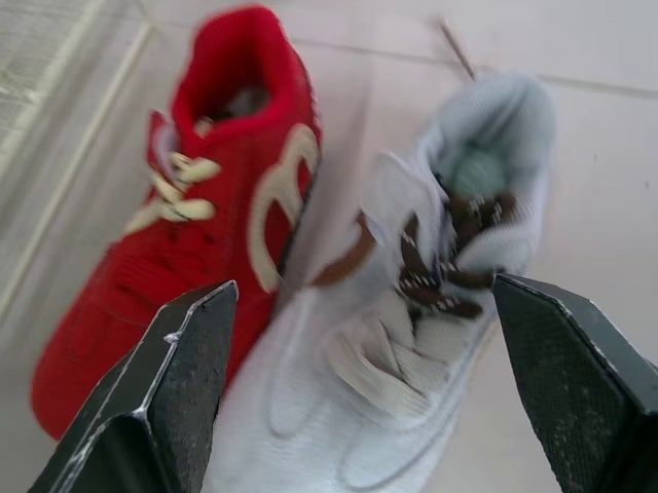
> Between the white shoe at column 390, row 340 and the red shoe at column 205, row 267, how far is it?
roughly 66 millimeters
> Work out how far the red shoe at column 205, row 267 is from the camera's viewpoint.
Around 136 millimeters.
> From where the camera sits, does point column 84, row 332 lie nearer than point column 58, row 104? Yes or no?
yes
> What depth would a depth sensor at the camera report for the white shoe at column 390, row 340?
Close to 127 millimeters.
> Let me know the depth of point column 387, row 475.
Around 139 millimeters.
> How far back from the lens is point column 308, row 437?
Maybe 132 millimeters.
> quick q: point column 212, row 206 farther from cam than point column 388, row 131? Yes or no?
no
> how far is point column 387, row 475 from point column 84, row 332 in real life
Just about 117 millimeters.
